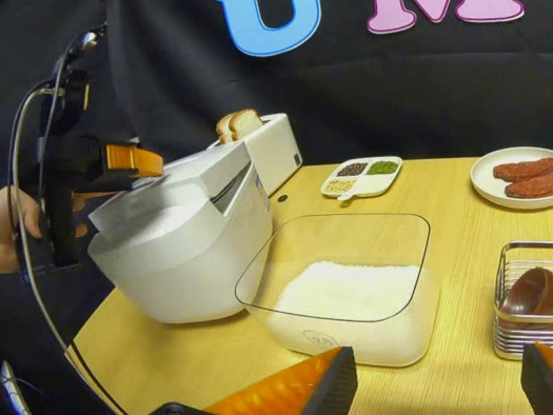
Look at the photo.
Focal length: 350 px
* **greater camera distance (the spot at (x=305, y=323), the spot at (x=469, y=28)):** the spot at (x=469, y=28)
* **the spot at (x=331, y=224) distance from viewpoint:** 43 centimeters
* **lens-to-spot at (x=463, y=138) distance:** 69 centimeters
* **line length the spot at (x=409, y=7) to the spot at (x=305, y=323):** 71 centimeters
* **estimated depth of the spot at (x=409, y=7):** 58 centimeters
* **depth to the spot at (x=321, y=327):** 29 centimeters
